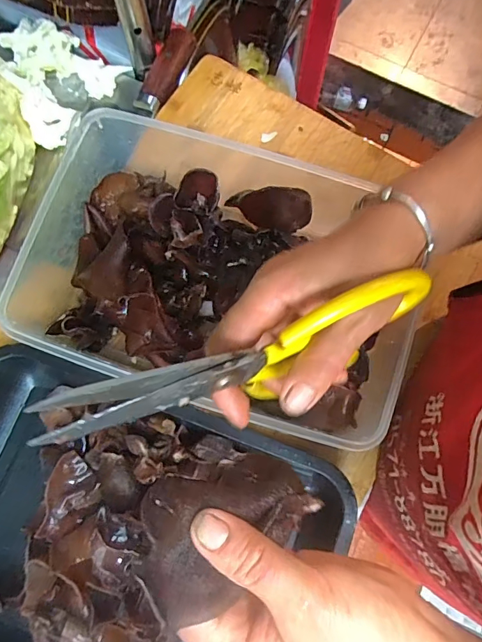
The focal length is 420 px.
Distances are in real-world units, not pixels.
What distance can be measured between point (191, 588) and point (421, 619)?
0.10 metres

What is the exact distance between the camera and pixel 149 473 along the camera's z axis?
35.9 centimetres

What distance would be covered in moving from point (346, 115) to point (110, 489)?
4.576ft

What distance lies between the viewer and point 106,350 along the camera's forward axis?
416 millimetres

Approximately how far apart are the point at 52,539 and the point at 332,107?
4.790 feet

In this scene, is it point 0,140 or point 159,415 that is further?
point 0,140

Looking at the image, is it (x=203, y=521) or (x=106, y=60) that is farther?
(x=106, y=60)

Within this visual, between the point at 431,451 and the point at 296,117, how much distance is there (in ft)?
1.24

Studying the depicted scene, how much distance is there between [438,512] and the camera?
26.2cm

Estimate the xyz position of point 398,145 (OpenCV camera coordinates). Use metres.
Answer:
(0.506, -0.565, 1.363)

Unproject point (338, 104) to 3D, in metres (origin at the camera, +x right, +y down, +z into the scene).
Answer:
(0.321, -0.711, 1.398)

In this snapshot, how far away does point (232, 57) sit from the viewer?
0.79 meters

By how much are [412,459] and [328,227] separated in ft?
0.88

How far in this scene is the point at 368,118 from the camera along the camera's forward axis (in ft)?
4.39

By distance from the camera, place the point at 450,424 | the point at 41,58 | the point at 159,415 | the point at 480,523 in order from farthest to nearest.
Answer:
the point at 41,58 → the point at 159,415 → the point at 450,424 → the point at 480,523

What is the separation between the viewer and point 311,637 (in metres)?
0.17

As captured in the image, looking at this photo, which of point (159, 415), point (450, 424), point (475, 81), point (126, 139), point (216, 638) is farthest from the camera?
point (475, 81)

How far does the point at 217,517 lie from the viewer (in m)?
0.19

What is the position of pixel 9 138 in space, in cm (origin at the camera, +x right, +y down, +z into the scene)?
(-23.2, -18.3, 42.5)

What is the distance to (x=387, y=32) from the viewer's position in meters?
1.30

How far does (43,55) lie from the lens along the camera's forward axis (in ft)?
1.60

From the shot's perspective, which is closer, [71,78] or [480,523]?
[480,523]

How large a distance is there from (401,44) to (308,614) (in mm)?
1589
